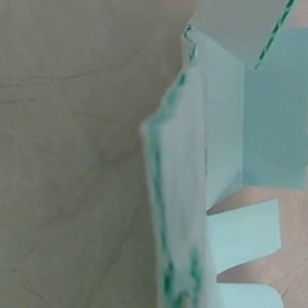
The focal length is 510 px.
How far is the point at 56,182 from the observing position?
208 millimetres

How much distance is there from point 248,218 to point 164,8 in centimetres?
12.9

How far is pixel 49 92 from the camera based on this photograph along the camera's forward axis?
209 millimetres

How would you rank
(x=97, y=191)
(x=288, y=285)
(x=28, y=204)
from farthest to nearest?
(x=288, y=285), (x=97, y=191), (x=28, y=204)

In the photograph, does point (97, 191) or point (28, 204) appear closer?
point (28, 204)

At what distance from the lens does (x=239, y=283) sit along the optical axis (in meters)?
0.30

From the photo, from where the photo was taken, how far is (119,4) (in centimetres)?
24.3

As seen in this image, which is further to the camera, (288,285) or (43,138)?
(288,285)

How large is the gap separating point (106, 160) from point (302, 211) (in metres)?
0.21

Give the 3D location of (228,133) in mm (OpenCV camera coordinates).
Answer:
(43, -12, 290)

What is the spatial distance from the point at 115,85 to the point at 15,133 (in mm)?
59

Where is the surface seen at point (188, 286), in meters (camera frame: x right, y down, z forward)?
(0.005, 0.019, 0.074)

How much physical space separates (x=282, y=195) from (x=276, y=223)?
41 millimetres

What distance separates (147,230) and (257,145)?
9.8 cm

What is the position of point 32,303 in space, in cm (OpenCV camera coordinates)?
(-4.6, 5.7, 19.6)

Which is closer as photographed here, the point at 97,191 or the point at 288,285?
the point at 97,191

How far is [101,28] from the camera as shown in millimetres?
233

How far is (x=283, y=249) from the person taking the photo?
1.160ft

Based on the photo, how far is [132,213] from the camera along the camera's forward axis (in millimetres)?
240

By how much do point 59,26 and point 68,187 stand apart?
67 mm

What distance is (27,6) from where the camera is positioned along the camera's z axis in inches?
8.00

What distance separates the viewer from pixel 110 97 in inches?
9.23

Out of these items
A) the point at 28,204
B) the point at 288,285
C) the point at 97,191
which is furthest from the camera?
the point at 288,285
